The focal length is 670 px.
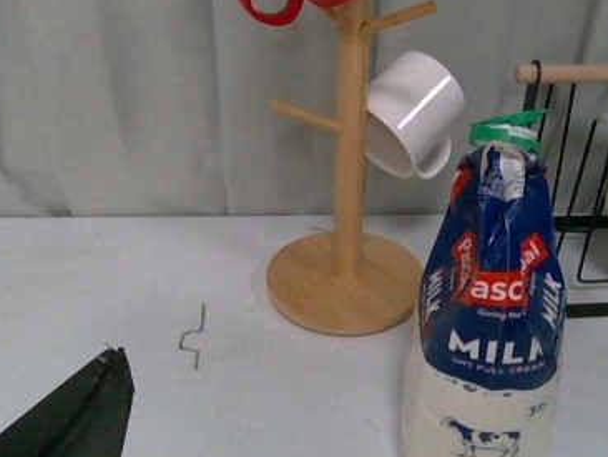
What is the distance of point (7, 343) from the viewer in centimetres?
48.9

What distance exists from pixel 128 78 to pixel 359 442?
1.078 feet

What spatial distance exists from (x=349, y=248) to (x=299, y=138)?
114mm

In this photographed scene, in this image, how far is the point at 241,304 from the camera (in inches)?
20.47

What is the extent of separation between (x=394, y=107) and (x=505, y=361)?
0.229 m

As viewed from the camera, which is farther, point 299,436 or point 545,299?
point 299,436

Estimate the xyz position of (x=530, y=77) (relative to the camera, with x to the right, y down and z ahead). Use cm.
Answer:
(16.2, -10.8, 46.4)

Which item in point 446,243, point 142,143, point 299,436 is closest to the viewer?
point 446,243

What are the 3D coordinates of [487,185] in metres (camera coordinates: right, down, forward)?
(0.076, -0.018, 0.270)

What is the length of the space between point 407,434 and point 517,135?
16.9cm

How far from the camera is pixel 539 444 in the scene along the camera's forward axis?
318mm

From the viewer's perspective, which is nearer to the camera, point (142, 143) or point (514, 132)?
point (514, 132)

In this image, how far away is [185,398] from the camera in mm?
442

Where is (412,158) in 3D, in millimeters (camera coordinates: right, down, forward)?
(78, -50, 469)

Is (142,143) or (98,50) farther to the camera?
(142,143)

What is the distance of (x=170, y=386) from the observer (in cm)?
45.1

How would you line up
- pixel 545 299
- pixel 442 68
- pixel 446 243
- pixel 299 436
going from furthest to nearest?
1. pixel 442 68
2. pixel 299 436
3. pixel 446 243
4. pixel 545 299

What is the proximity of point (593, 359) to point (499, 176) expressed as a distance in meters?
0.258

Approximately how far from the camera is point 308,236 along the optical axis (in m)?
0.574

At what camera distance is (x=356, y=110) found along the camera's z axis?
1.464 feet

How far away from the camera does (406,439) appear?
363 millimetres

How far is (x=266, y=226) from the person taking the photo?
2.009 ft

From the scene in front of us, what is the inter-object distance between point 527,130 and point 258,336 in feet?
0.886
